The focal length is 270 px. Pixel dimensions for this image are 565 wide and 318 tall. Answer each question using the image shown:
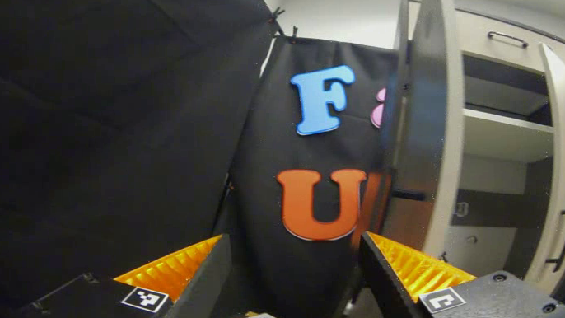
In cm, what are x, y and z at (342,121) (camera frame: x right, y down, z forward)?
(22.2, -15.5, 95.0)

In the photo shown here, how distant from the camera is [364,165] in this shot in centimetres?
89.6

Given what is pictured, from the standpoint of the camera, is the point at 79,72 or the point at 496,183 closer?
the point at 79,72

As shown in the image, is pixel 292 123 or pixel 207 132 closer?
pixel 207 132

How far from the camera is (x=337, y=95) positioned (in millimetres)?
969

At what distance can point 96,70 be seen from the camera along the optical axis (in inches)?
16.21

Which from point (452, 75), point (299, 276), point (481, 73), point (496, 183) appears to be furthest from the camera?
point (299, 276)

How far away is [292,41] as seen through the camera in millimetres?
1083

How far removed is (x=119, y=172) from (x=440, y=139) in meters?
0.61

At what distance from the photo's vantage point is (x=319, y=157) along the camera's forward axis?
92.0cm

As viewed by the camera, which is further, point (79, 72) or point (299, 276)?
point (299, 276)

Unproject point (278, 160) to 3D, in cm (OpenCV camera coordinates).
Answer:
(-1.3, 0.6, 91.4)

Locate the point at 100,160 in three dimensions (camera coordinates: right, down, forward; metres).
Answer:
(-0.397, 0.021, 0.477)

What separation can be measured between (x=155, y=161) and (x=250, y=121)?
43.2 centimetres

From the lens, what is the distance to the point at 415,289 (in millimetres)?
86

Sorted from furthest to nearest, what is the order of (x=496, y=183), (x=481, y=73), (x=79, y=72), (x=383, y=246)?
1. (x=496, y=183)
2. (x=481, y=73)
3. (x=79, y=72)
4. (x=383, y=246)

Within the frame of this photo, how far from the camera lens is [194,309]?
9.0cm

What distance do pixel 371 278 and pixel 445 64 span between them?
197 mm

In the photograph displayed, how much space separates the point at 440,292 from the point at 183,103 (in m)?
0.71

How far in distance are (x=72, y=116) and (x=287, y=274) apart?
2.573 ft

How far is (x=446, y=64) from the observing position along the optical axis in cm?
17.7

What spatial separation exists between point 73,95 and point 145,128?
21.0 centimetres

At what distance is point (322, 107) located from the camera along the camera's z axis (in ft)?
3.18
